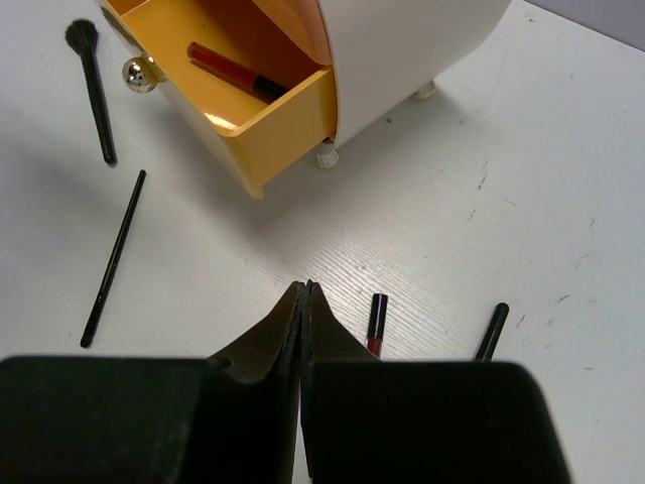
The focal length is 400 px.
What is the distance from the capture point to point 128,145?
0.414 m

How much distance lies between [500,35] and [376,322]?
34.7 cm

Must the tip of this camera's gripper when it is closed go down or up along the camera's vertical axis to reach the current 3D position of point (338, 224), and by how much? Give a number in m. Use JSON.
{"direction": "up", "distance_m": 0.039}

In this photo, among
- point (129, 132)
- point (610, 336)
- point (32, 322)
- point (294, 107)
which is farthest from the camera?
point (129, 132)

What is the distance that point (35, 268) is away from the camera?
0.378 metres

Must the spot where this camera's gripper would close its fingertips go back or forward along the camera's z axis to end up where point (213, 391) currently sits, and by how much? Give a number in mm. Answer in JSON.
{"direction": "back", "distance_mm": 110}

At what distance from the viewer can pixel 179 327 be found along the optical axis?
35.4 centimetres

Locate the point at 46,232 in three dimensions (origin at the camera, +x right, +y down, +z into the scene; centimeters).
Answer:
(-27.5, -1.6, 38.9)

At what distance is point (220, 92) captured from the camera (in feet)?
1.006

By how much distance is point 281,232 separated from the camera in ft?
1.236

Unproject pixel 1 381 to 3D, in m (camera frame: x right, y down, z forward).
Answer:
(-0.027, 0.011, 0.033)

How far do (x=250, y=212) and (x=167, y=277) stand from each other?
9.9cm

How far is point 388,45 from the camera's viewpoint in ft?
0.747

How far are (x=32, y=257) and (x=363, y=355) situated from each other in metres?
0.417

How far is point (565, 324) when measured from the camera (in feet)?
1.110

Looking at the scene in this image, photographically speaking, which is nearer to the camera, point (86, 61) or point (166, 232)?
point (166, 232)

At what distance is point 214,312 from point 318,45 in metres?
0.242

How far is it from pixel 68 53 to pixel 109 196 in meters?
0.200

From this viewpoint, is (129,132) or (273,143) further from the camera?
(129,132)

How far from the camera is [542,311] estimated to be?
0.342m

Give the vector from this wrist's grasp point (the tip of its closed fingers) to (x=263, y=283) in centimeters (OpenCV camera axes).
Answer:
(-4.8, 1.6, 21.3)

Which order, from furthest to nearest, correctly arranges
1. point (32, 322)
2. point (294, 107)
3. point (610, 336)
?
point (32, 322), point (610, 336), point (294, 107)

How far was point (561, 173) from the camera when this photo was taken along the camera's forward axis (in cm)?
38.0

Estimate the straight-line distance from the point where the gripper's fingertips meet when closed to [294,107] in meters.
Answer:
0.125

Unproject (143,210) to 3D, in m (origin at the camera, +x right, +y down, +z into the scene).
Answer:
(-0.178, -0.038, 0.391)

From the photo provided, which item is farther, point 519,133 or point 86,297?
point 519,133

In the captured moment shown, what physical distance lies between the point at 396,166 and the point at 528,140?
13.6 centimetres
